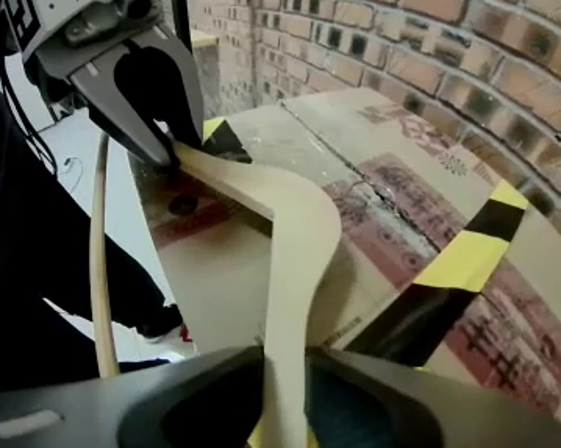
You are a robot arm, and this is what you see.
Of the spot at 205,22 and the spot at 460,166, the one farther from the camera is the spot at 205,22.
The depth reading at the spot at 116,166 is 154 cm.
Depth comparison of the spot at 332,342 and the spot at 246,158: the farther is the spot at 246,158.
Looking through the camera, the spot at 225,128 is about 26 cm away.
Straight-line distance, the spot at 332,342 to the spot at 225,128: 24 cm.
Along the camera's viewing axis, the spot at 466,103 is 28 cm out.
